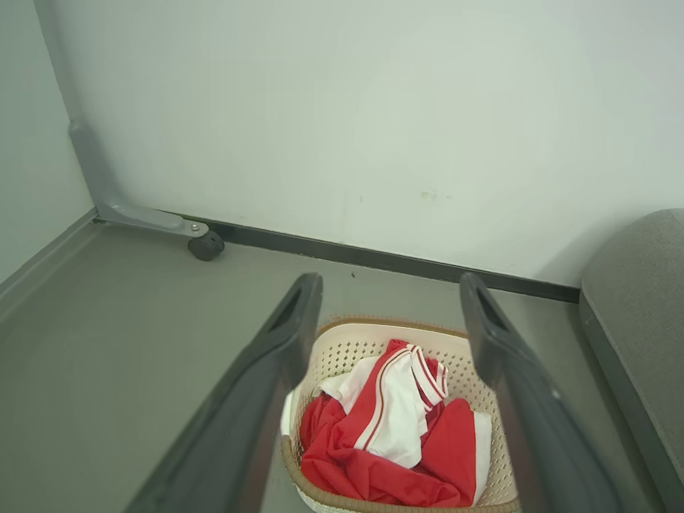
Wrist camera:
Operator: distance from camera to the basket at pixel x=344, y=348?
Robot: Its depth is about 19.9 inches.
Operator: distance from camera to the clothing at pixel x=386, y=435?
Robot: Its depth is about 15.9 inches.
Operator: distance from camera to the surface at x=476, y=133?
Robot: Its depth is about 22.2 inches.
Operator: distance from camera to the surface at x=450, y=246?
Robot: Its depth is about 28.2 inches.
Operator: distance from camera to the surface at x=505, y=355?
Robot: Its depth is about 2.9 inches.
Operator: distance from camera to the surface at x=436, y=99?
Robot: Its depth is about 21.4 inches.
